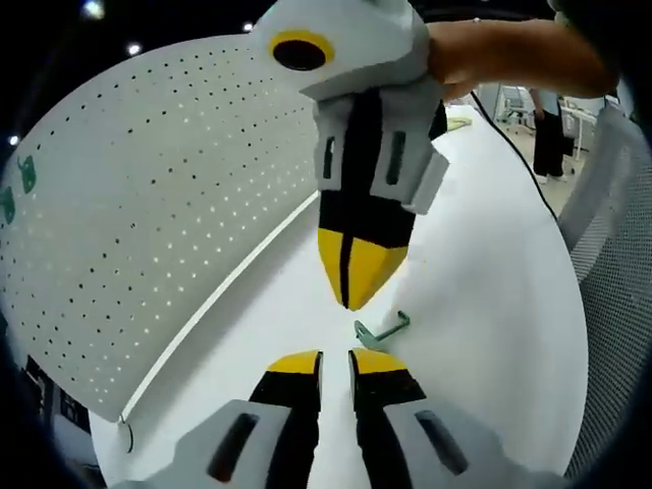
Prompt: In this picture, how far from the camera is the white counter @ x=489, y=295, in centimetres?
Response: 14.3

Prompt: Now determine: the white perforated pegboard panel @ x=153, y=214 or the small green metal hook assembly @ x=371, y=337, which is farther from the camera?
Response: white perforated pegboard panel

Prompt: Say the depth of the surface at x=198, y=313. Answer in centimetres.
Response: 24.6

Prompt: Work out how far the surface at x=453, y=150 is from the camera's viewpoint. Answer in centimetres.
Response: 41.8

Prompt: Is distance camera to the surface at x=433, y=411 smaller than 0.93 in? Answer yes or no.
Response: no

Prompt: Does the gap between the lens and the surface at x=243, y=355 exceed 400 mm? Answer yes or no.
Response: no

